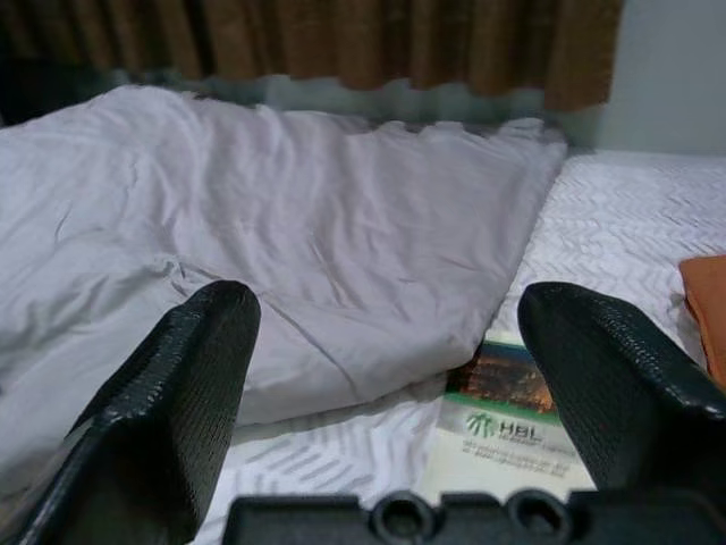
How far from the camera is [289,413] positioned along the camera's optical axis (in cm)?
40.0

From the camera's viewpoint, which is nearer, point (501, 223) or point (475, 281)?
point (475, 281)

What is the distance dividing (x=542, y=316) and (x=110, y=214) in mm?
809

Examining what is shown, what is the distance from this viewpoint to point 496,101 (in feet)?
3.200

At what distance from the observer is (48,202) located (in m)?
0.798

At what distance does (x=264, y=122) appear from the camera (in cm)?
110.1

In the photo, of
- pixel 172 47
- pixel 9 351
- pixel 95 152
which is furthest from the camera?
pixel 172 47

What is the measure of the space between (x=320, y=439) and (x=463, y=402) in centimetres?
13.5

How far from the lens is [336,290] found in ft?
1.801

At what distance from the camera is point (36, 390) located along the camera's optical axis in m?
0.406

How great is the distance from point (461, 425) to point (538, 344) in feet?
1.100

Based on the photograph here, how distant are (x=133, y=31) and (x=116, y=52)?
0.444ft

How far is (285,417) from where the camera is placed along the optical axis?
0.401 m

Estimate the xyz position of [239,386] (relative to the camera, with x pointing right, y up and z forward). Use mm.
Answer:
(-25, -24, 93)

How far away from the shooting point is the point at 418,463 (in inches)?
14.92

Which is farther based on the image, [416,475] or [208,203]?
[208,203]

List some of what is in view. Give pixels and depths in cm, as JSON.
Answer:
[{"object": "book", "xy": [511, 393], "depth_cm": 43.3}]

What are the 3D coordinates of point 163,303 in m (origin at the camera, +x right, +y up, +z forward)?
(-0.217, -0.039, 0.499)
